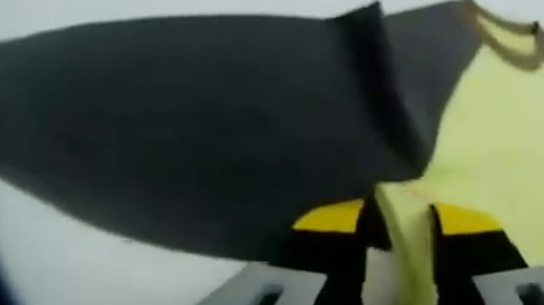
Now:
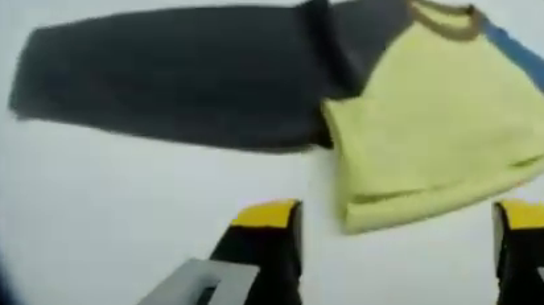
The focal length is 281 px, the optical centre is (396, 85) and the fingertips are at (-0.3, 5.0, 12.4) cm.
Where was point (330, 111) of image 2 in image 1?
[387, 197]
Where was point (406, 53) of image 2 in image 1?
[476, 85]
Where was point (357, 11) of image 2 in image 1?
[416, 27]
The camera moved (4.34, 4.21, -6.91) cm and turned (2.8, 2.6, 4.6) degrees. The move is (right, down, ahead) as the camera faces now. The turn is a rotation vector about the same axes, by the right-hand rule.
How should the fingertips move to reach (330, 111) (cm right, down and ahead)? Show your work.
Match in image 1: (387, 197)
Lens distortion: small
With the camera's turn undone = (387, 197) rotated by (-2.8, -2.6, -4.6) degrees = (384, 214)
Shift in y = 214 − 111 = 103 px
Pixels from centre = 214 − 85 = 129 px
Depth = (focal length × move down − pixels from centre × move ahead) / shift = (281 × 4.21 − 129 × (-6.91)) / 103 = (1183.01 − (-891.39)) / 103 = 2074.4 / 103 = 20.1 cm
Right of the camera = (x − centre x) × depth / focal length = (330 − 396) × 20.1 / 281 = -4.7 cm
Down from the camera = (y − centre y) × depth / focal length = (111 − 85) × 20.1 / 281 = 1.9 cm
From the fingertips = (right, down, depth) − fingertips = (-4.7, 1.9, 20.1) − (-0.3, 5.0, 12.4) = (-4.4, -3.1, 7.7) cm
Is that point where the fingertips would close? no
